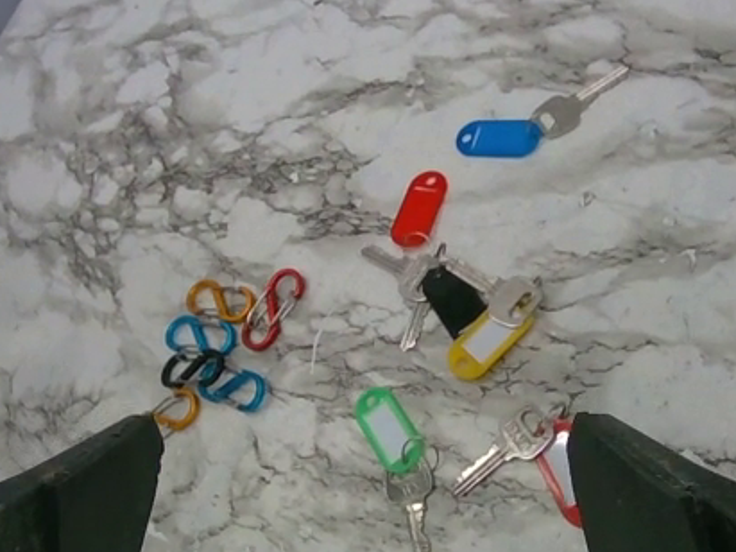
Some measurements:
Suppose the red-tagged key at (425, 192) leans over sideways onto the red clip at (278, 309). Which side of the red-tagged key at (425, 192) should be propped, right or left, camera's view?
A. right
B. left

B. left

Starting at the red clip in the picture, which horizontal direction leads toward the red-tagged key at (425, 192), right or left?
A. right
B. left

A. right

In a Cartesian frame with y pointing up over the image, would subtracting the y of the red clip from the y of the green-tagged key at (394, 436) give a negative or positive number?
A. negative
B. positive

A. negative

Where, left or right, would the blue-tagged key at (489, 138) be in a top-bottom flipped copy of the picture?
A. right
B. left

A. right

